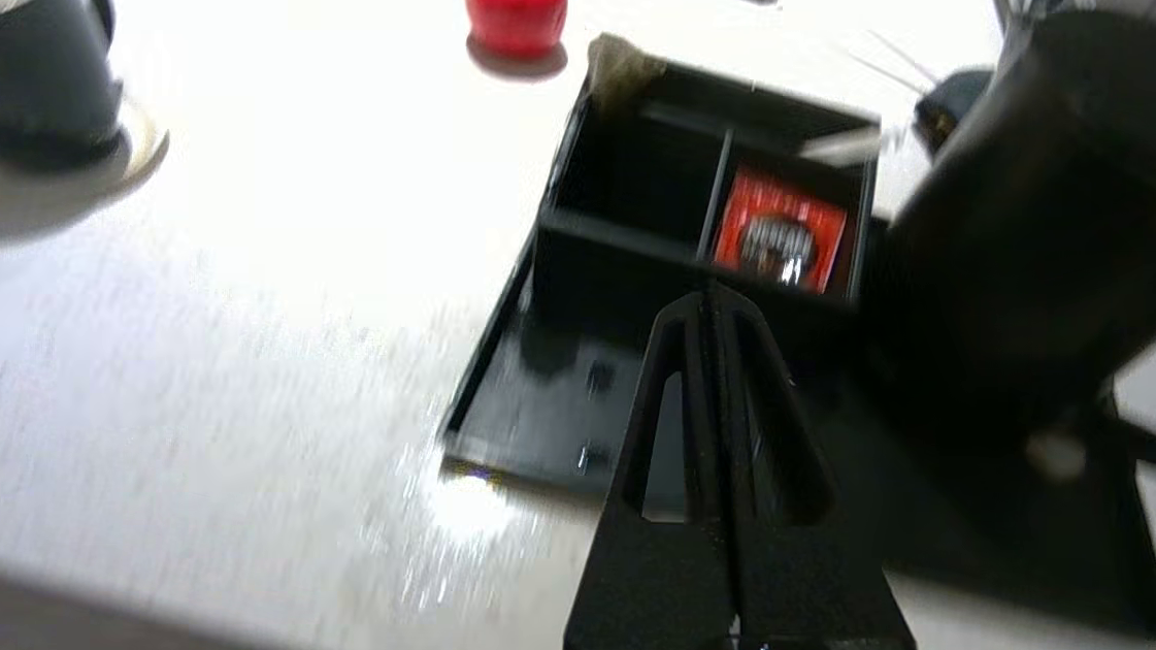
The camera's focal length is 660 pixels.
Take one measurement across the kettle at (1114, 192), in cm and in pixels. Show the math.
Real size ≈ 18.7 cm
Edges: (1074, 430), (1143, 20)
Size in the image = √((1143 - 1074)² + (430 - 20)²) = 416 px
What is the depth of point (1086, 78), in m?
0.241
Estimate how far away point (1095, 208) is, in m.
0.242
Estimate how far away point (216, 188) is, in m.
0.371
